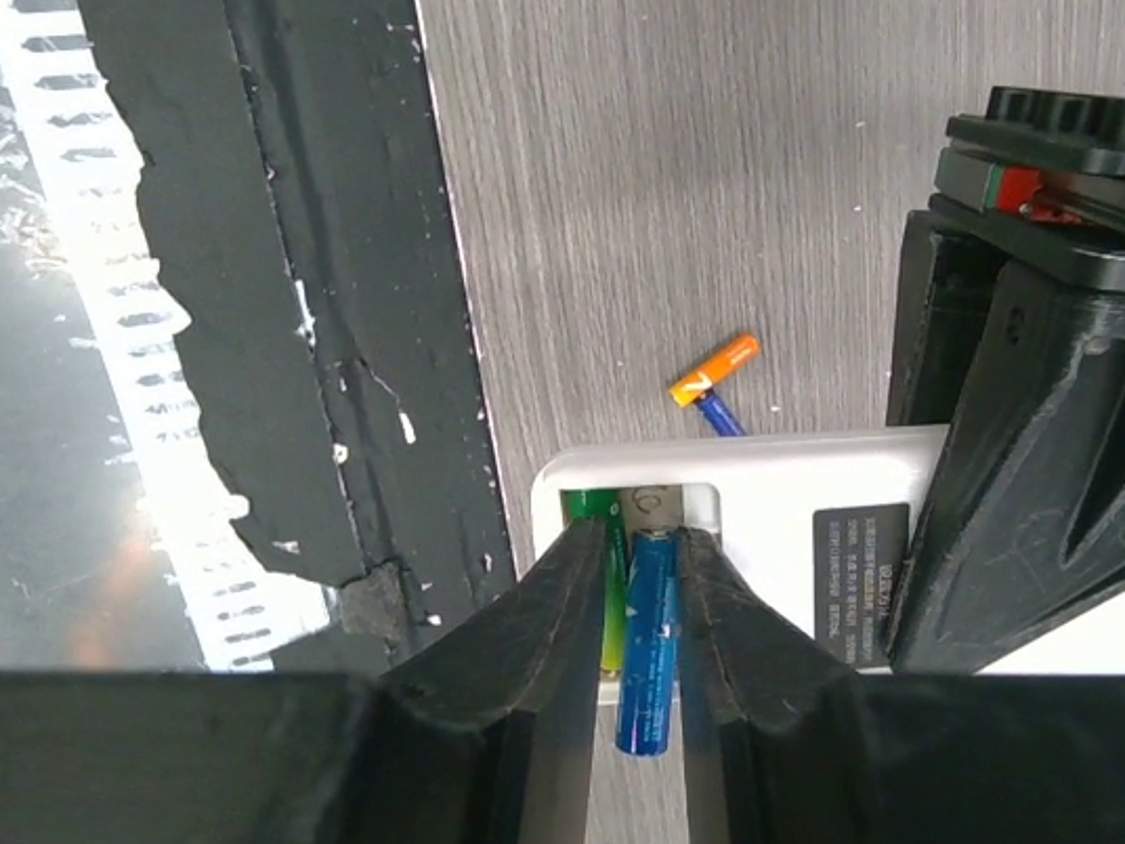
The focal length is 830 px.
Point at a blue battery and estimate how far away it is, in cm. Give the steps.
Position in the image: (655, 612)
Edge pixels: (641, 755), (659, 531)
Apparent size = sqrt((659 - 641)^2 + (755 - 531)^2) = 225 px
True size ≈ 3.7 cm
Distance from the camera = focal length * true size / apparent size = 830 * 3.7 / 225 = 13.6 cm
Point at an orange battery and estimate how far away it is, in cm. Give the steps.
Position in the image: (744, 345)
Edge pixels: (674, 399), (754, 338)
Apparent size = sqrt((754 - 674)^2 + (399 - 338)^2) = 101 px
True size ≈ 4.3 cm
Distance from the camera = focal length * true size / apparent size = 830 * 4.3 / 101 = 35.3 cm
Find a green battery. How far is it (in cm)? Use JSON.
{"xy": [599, 500], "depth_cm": 14.7}
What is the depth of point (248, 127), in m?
0.276
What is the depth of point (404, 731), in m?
0.040
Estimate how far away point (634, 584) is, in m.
0.142
